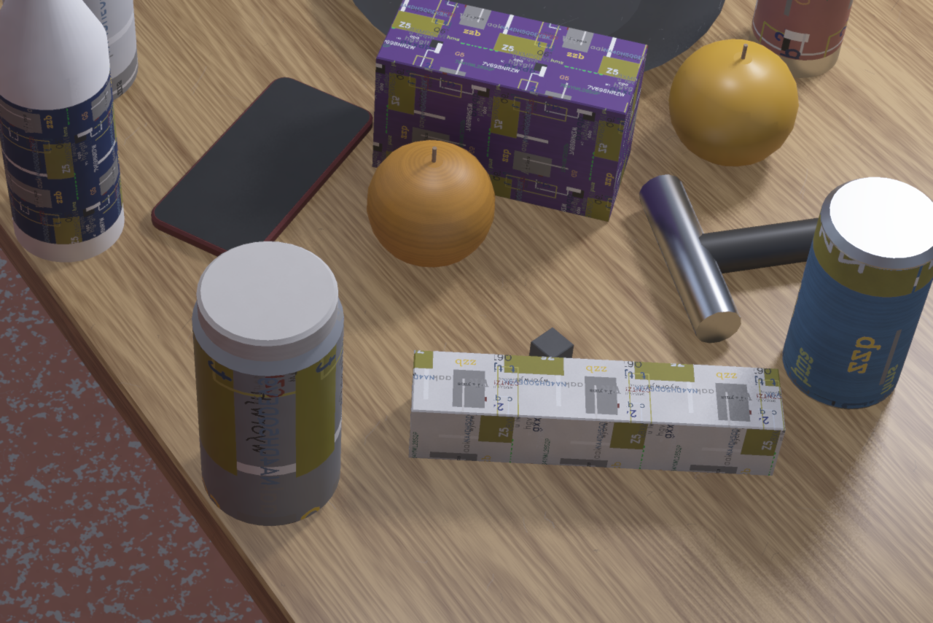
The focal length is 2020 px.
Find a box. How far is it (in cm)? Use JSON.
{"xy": [512, 101], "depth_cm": 115.3}
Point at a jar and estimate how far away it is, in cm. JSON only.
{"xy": [269, 382], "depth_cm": 94.9}
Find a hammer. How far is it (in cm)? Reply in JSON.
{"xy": [715, 254], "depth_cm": 116.0}
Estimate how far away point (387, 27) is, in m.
1.28
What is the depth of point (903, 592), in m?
1.04
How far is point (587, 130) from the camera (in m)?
1.15
